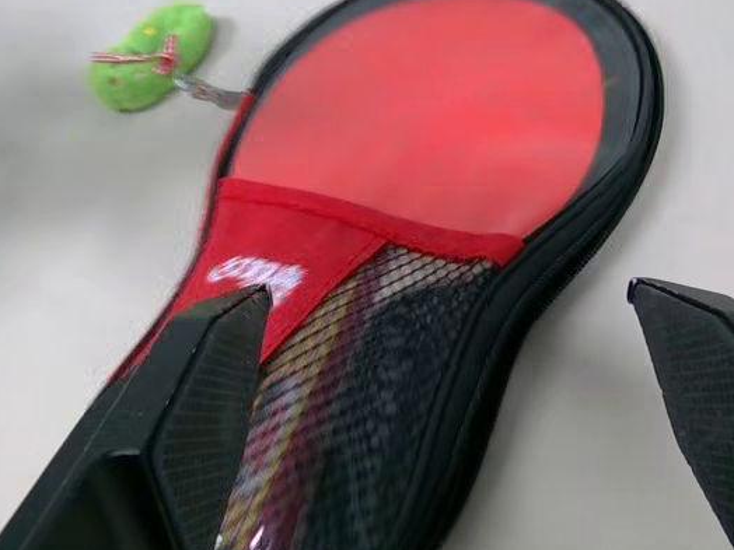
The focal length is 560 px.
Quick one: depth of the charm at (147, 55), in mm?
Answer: 284
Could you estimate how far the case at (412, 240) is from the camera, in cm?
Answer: 17.5
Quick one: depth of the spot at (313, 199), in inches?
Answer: 7.7
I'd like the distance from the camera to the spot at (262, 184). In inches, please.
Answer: 8.2
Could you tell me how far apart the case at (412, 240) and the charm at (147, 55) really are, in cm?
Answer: 19.7
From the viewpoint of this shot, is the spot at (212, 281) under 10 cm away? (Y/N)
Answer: N
